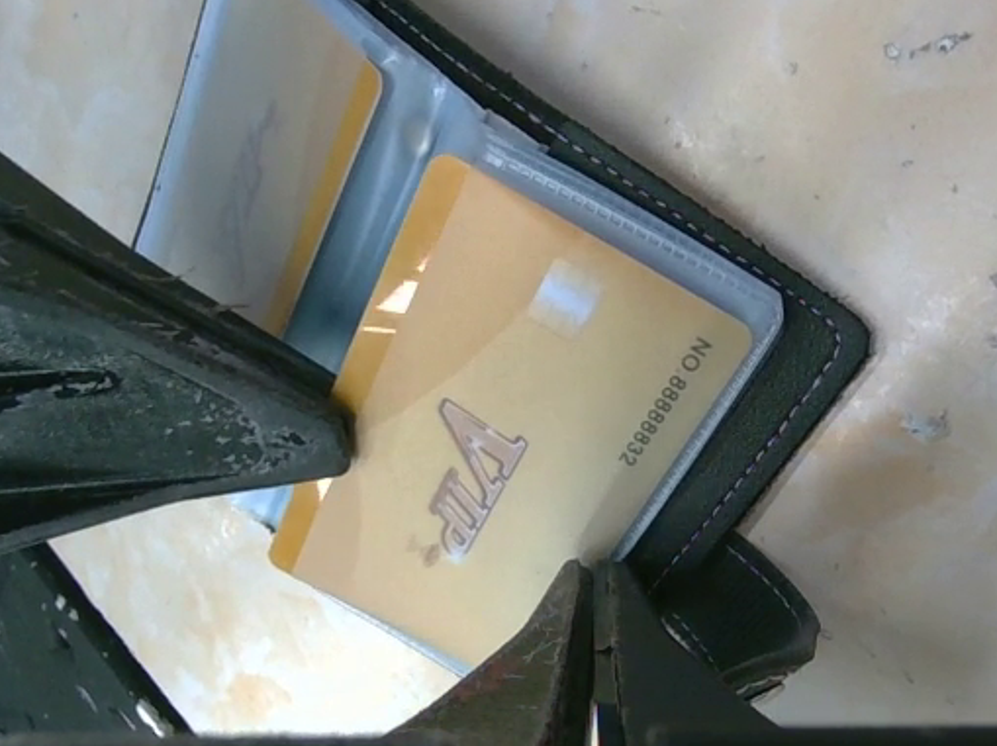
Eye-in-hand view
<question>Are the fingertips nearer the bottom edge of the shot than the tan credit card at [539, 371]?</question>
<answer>Yes.</answer>
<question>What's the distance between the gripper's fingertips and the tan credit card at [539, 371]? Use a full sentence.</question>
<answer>The distance from the fingertips to the tan credit card at [539, 371] is 1.5 inches.</answer>
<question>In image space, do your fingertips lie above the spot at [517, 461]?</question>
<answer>No.</answer>
